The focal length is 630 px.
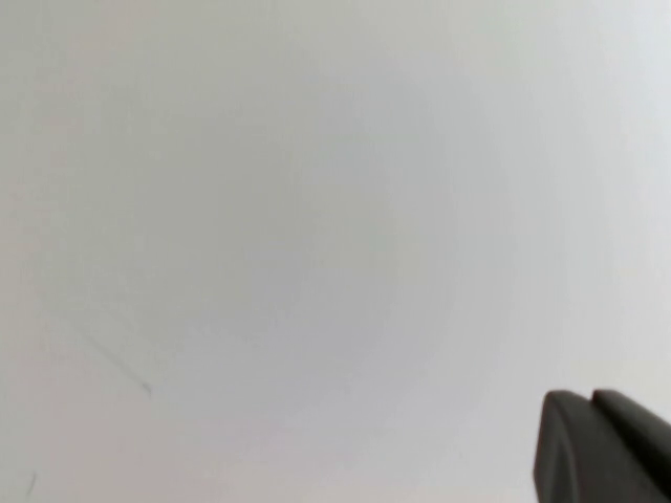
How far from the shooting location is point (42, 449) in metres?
0.55

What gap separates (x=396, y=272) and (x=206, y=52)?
0.23 meters

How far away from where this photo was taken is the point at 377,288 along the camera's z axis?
20.55 inches

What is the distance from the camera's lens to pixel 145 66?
487 millimetres

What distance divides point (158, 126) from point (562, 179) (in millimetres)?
316

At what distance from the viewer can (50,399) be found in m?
0.54

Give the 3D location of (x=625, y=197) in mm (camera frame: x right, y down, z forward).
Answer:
(228, -53, 502)

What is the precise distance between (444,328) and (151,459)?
0.893ft

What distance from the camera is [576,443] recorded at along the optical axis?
0.10 m

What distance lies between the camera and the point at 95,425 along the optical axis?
1.784ft

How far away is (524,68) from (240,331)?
0.30 metres

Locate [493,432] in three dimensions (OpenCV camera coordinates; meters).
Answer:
(0.134, 0.141, 0.538)

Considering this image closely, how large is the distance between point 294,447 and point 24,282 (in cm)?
25.9

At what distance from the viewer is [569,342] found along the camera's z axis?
52.3cm

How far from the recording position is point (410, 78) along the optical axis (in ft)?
1.60

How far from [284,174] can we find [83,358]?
0.23m

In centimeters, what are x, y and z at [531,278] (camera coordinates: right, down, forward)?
(15.9, 1.0, 51.3)

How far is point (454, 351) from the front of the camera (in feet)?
1.72
